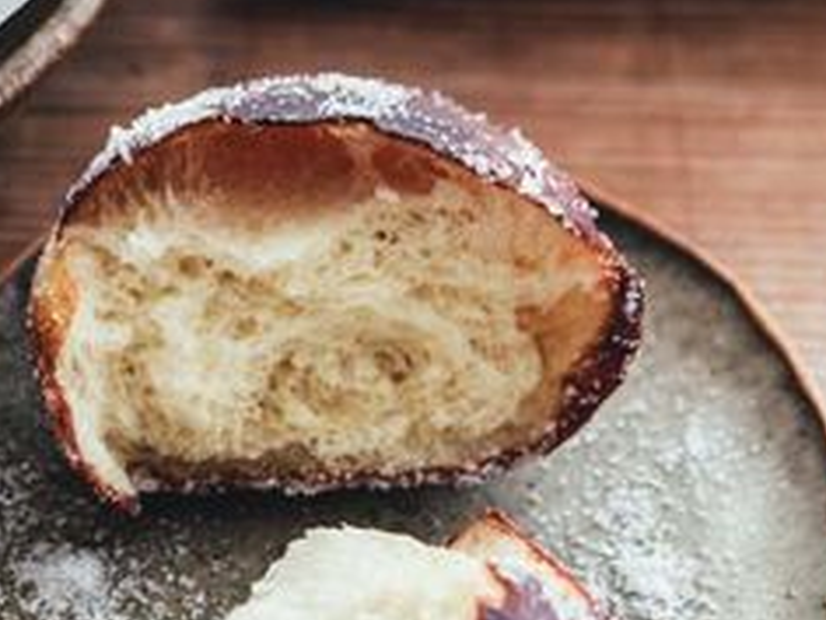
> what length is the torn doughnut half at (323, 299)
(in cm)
It measures roughly 9.7 cm.
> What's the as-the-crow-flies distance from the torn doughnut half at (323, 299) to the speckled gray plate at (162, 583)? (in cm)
That's roughly 5.2 cm.
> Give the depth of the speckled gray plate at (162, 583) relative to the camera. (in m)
It's 0.635 m away.
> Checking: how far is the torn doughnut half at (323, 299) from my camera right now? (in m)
It's about 0.637 m away.
